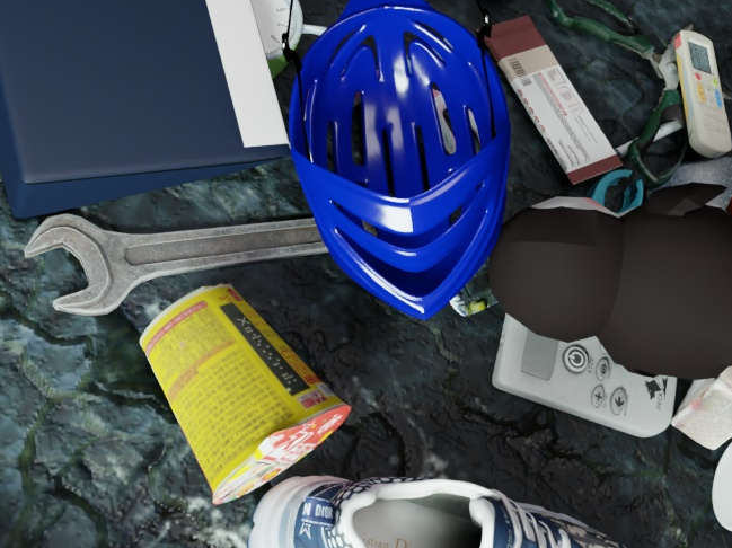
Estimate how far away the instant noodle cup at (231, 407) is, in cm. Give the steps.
Edge pixels: (178, 299), (291, 466)
Real span: about 12.7 cm
Apparent span = sqrt((291 - 178)^2 + (466 - 299)^2) = 202 px
Focal length: about 1030 px
Depth = focal length * real span / apparent span = 1030 * 12.7 / 202 = 64.8 cm
